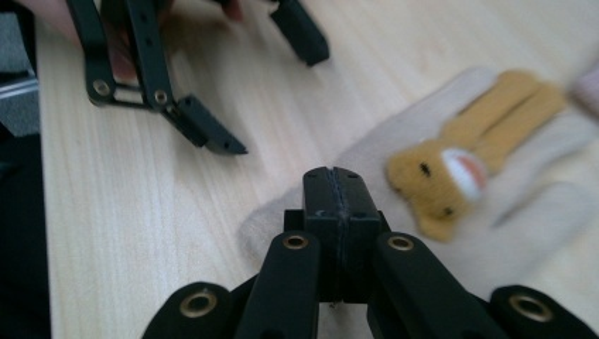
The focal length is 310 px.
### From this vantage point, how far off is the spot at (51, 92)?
Roughly 19.4 centimeters

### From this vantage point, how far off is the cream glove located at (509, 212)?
Roughly 16.0 centimeters

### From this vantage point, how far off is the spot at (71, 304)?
Roughly 14.2 centimeters

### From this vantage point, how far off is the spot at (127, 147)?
Roughly 17.7 centimeters

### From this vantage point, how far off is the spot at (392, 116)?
Roughly 18.6 centimeters

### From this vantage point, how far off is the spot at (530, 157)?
Roughly 17.4 centimeters

